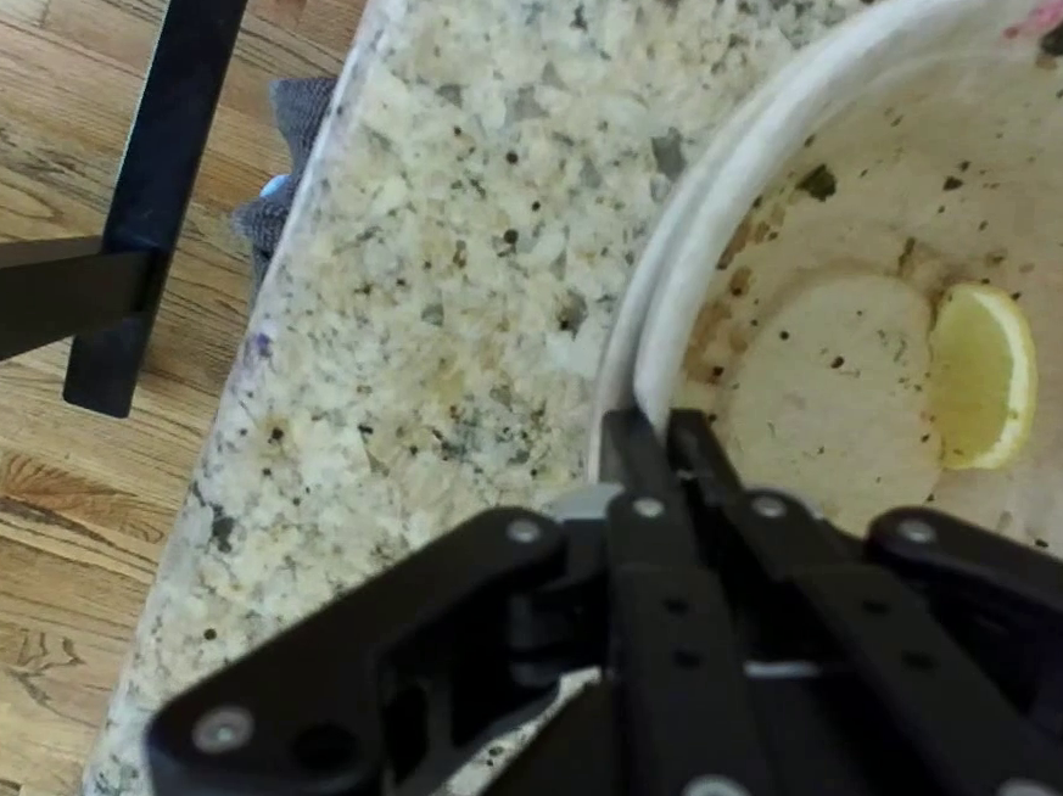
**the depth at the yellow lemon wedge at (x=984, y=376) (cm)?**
That's 23.0 cm.

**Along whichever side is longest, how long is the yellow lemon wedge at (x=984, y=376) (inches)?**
1.9 in.

